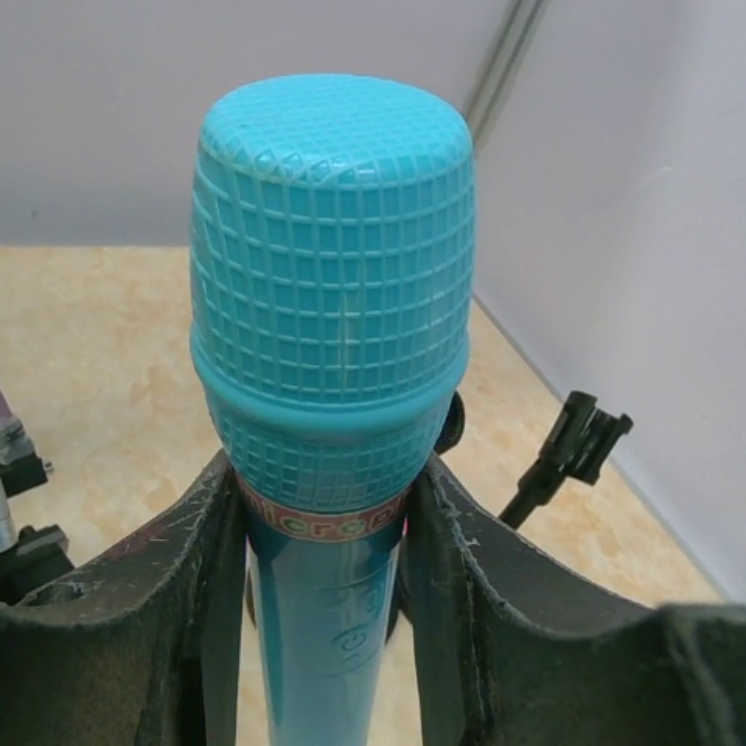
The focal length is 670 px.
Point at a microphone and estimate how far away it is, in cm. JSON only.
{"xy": [330, 310], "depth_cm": 8.5}
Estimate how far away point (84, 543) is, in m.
0.46
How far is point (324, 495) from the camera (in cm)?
10.9
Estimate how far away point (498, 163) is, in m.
0.85
